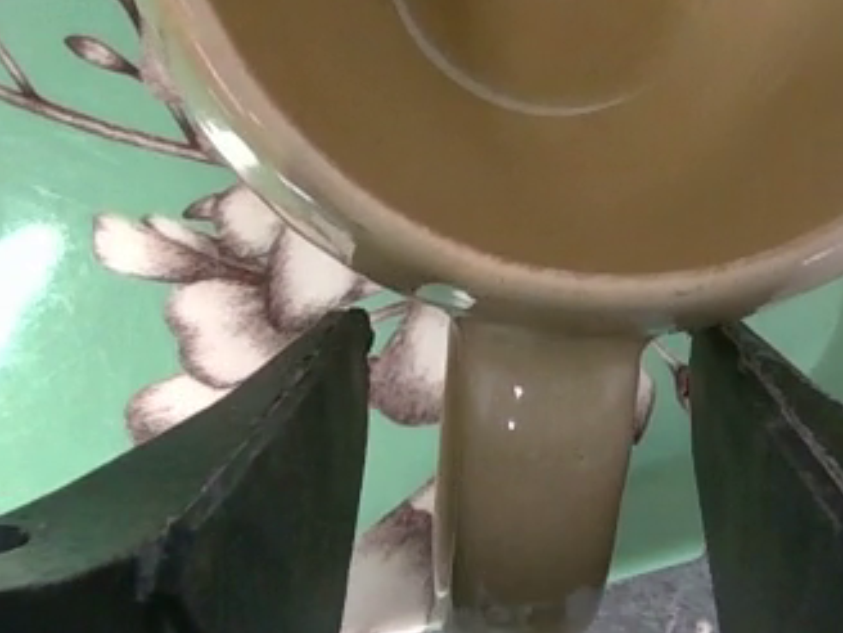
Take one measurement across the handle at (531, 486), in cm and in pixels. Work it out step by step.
Real size ≈ 1.9 cm
Edges: (440, 477), (621, 496)
Apparent size = sqrt((621 - 440)^2 + (496 - 477)^2) = 182 px
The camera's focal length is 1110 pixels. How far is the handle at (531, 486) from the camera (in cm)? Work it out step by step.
Distance from the camera = focal length * real size / apparent size = 1110 * 1.9 / 182 = 11.6 cm
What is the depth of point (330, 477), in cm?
11.6
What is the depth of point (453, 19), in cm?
16.2
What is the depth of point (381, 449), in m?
0.187
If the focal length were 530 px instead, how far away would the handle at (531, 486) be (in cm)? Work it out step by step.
Distance from the camera = focal length * real size / apparent size = 530 * 1.9 / 182 = 5.5 cm
